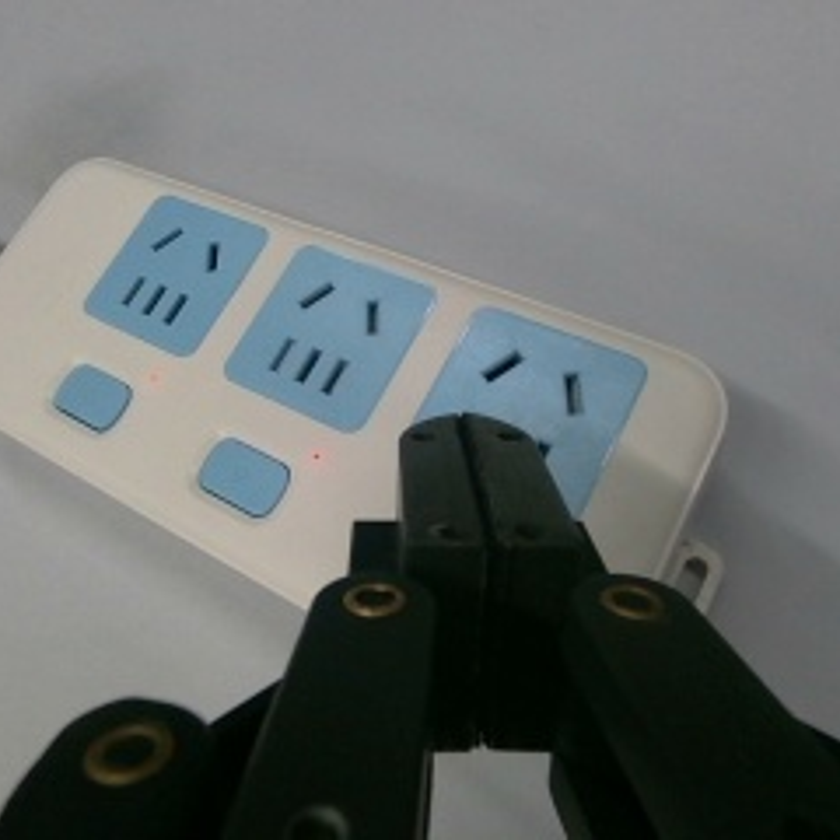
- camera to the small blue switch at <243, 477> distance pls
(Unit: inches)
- around 5.6 inches
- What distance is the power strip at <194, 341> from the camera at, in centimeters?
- around 15.8 centimeters
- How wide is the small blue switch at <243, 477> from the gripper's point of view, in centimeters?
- around 1.1 centimeters
